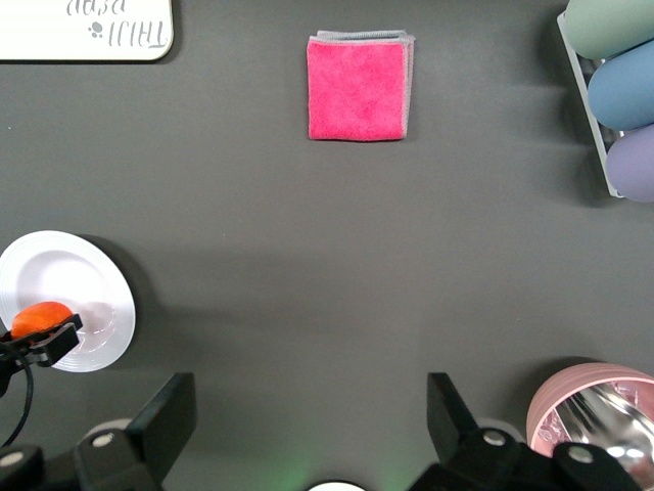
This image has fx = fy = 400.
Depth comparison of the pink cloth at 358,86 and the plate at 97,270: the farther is the plate.
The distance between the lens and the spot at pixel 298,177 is 20.3 in.
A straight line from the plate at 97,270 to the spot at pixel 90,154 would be 6.5 in long.
